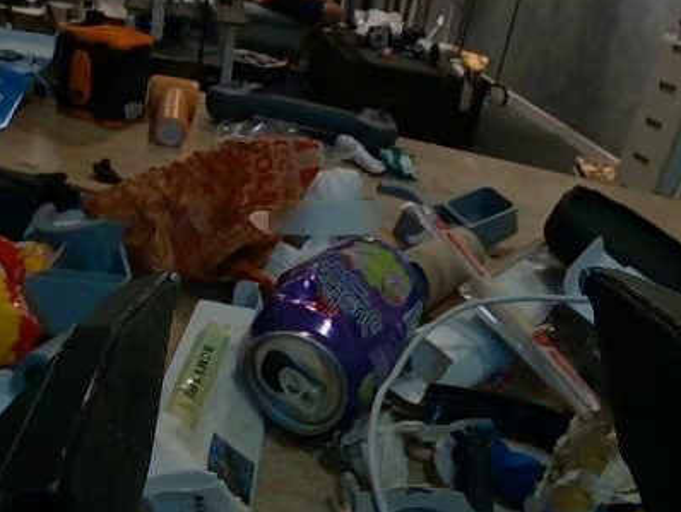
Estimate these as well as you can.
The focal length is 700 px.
3D dist the point at x=16, y=334 to the purple can @ x=327, y=338 ... 135 mm
the point at x=53, y=411 vs the point at x=319, y=410 farther ... The point at x=319, y=410
closest to lens, the point at x=173, y=83 or the point at x=45, y=350 ... The point at x=45, y=350
the point at x=286, y=331 camera distance ... 314 mm
the point at x=408, y=387 behind the point at x=16, y=334 (depth) ... 56 mm
estimated 3D distance, the point at x=45, y=350 to the point at x=286, y=331 ... 106 mm
the purple can @ x=327, y=338 camera range ... 316 mm
